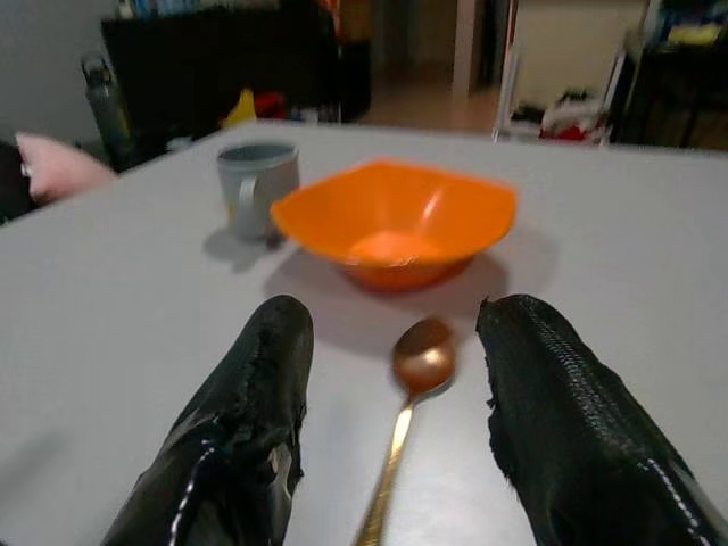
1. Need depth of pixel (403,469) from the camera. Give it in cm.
23.4 cm
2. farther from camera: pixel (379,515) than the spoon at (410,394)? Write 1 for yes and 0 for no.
0
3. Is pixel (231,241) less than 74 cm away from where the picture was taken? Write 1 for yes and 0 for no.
1
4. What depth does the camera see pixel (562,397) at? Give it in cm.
6.6 cm
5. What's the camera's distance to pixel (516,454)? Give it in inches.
3.1 in
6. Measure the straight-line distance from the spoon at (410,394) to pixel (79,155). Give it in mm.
889 mm
